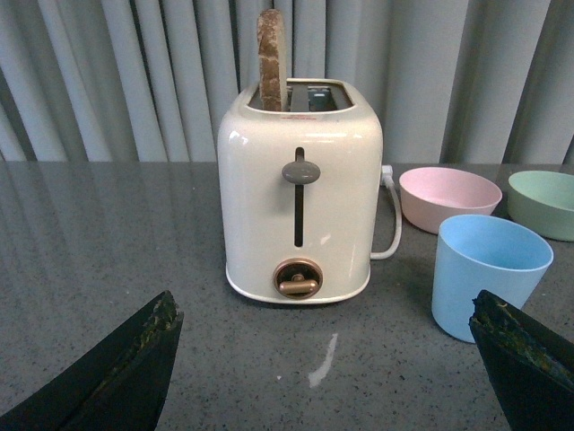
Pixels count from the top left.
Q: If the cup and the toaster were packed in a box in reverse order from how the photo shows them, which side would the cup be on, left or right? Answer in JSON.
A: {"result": "left"}
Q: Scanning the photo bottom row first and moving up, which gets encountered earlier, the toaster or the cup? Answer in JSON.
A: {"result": "the cup"}
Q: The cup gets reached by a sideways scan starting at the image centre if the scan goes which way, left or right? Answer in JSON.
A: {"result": "right"}
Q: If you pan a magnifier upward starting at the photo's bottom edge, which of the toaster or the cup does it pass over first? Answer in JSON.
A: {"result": "the cup"}
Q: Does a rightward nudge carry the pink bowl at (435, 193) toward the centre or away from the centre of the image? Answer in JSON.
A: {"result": "away from the centre"}
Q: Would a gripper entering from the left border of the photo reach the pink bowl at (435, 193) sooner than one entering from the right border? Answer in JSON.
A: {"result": "no"}
